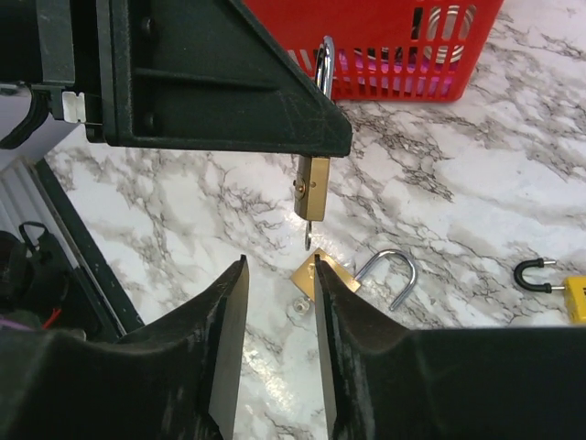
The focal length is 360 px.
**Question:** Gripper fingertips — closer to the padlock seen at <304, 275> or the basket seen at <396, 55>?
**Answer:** The padlock.

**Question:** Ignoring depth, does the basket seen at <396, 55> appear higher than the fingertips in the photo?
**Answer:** Yes.

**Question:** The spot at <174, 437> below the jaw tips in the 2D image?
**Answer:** Yes.

